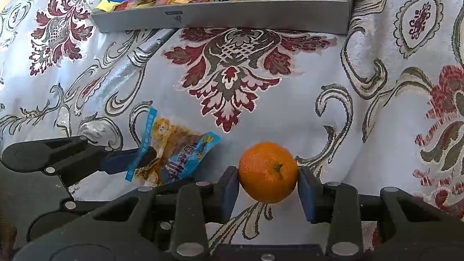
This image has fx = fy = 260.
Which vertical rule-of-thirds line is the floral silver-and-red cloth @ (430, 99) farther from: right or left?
left
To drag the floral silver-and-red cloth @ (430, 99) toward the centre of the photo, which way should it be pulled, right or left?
left
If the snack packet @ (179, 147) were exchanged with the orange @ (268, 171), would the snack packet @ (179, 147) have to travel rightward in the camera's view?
yes
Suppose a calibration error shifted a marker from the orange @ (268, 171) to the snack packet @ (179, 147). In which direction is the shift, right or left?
left
